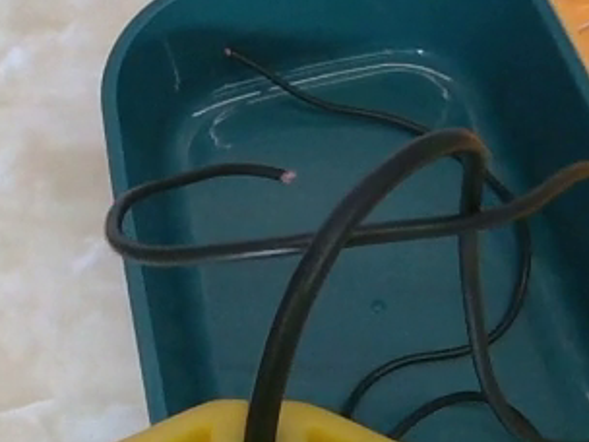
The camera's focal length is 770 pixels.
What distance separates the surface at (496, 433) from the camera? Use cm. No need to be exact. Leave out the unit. 28
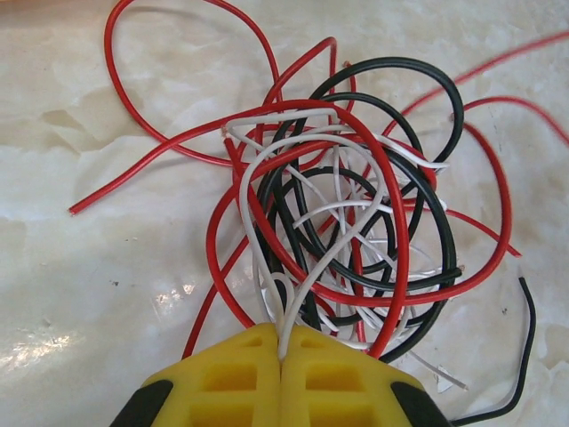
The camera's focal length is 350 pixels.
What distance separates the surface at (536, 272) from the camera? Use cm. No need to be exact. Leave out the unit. 24
